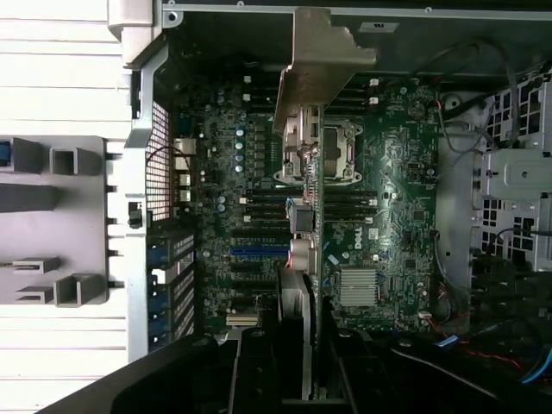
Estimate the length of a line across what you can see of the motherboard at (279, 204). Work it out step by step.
Real span ~ 30.1 cm
Edge pixels: (180, 206), (435, 203)
Span in the image = sqrt((435 - 180)**2 + (206 - 203)**2) = 255 px
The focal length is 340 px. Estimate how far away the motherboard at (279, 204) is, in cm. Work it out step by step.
Distance from the camera = focal length * real span / span in the image = 340 * 30.1 / 255 = 40.1 cm
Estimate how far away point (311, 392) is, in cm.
11.8
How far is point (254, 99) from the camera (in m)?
0.388
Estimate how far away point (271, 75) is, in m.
0.388
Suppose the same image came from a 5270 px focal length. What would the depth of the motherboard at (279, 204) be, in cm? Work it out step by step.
Distance from the camera = focal length * real span / span in the image = 5270 * 30.1 / 255 = 622.1 cm
